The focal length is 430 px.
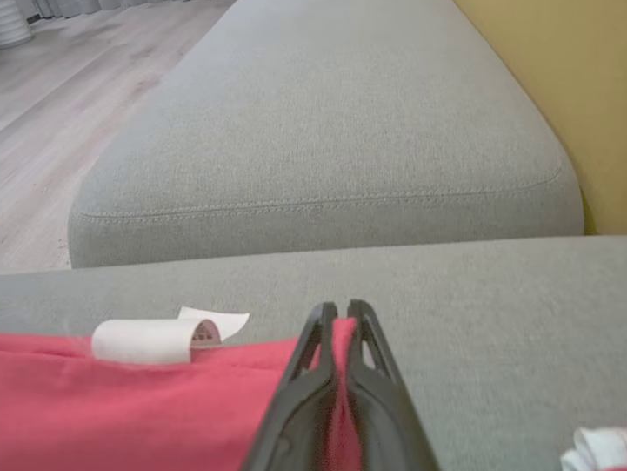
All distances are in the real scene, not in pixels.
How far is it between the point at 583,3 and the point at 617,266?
0.342 meters

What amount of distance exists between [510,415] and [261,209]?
295 mm

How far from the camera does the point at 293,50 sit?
663mm

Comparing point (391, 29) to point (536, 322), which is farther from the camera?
point (391, 29)

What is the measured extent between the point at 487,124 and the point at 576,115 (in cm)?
10.6

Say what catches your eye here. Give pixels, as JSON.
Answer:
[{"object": "white tag", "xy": [145, 340]}]

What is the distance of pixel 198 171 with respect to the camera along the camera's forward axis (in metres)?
0.450

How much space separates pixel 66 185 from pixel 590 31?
1264mm

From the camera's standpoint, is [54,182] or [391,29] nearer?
[391,29]

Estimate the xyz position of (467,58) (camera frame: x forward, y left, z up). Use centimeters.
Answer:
(60.1, -21.1, 24.1)

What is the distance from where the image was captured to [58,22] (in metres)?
3.200

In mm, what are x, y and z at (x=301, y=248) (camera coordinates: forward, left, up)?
(411, 11, -13)

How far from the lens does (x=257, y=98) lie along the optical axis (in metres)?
0.539

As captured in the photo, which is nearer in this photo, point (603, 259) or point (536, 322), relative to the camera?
point (536, 322)

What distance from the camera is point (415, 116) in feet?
1.528

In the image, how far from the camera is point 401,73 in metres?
0.558

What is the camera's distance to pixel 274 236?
41.3cm

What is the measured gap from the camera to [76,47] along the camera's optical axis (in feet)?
8.274
